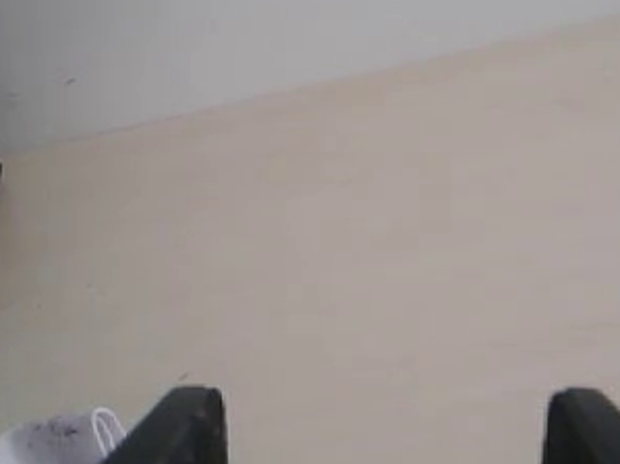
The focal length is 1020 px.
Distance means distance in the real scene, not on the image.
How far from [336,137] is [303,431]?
0.260 meters

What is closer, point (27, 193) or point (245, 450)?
point (245, 450)

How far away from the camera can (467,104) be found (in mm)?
637

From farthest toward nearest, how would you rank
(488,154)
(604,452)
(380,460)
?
(488,154) → (380,460) → (604,452)

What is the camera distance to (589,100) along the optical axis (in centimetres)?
60.6

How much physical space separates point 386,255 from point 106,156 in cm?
25.6

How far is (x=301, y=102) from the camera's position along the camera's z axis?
0.697 m

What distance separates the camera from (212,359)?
0.478 meters

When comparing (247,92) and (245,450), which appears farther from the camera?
(247,92)

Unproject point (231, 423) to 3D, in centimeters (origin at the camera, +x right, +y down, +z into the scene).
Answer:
(-3.3, 8.0, 43.8)

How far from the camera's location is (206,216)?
59.4 centimetres

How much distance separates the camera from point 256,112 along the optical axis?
700 millimetres

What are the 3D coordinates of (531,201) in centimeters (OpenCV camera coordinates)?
(11.6, -1.6, 52.7)

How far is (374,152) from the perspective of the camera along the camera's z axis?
0.613 metres

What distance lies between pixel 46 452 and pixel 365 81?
0.369 meters

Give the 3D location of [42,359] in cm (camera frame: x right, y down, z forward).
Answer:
(-12.9, 6.1, 51.1)

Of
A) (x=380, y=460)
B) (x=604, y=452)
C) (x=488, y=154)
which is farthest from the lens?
(x=488, y=154)

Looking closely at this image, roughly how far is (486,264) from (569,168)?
9.4 cm

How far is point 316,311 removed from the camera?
1.607ft

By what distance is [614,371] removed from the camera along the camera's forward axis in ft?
1.336

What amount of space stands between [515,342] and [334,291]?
0.332ft

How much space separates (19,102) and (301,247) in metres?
0.276

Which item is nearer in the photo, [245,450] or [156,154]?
[245,450]
